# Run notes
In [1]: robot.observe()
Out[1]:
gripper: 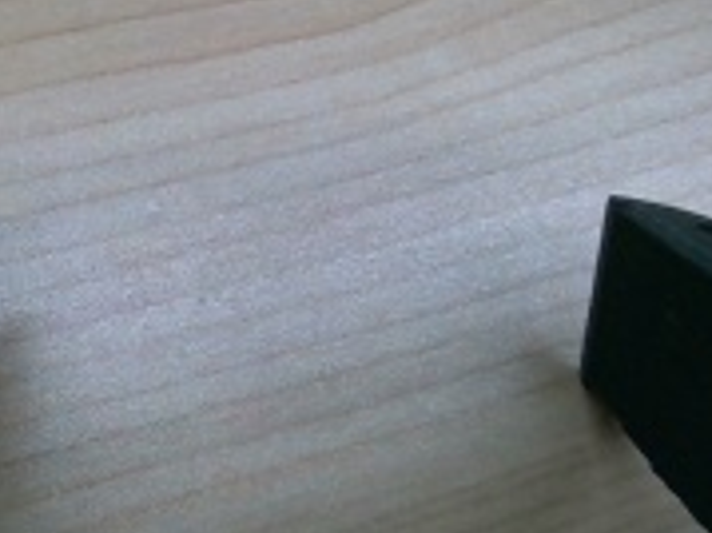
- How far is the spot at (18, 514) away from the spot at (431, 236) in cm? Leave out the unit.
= 6.2
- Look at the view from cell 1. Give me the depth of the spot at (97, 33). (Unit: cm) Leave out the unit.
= 12.3
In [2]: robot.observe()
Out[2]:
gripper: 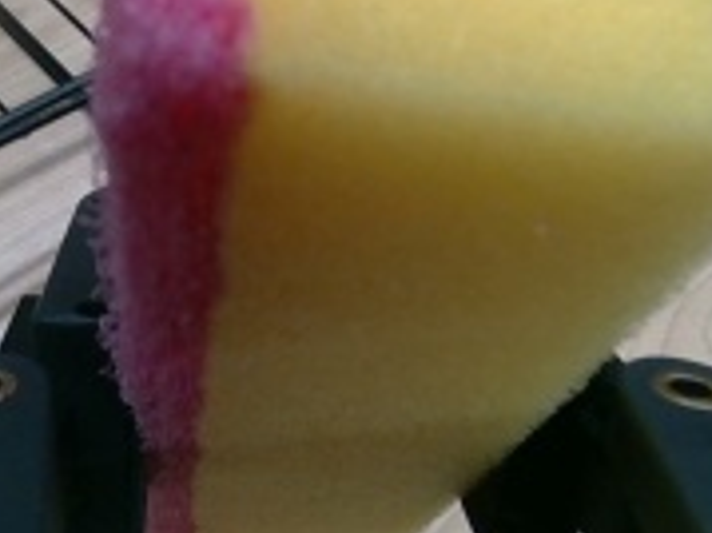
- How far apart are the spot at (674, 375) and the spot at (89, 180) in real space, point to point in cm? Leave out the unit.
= 19.6
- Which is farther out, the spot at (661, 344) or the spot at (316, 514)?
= spot at (661, 344)
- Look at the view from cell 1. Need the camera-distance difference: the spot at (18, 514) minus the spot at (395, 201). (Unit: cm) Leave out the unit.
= -2.4
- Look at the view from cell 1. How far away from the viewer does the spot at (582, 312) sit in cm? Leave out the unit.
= 11.6
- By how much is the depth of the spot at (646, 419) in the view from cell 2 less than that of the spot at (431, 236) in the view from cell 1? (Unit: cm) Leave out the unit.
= 4.3
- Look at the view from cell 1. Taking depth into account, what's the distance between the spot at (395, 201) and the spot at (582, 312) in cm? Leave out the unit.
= 2.7
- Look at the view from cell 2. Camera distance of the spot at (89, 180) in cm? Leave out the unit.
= 24.4
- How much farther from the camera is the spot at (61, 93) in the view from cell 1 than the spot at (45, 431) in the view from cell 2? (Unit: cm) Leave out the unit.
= 5.2
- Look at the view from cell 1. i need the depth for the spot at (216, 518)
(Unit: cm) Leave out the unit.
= 9.9
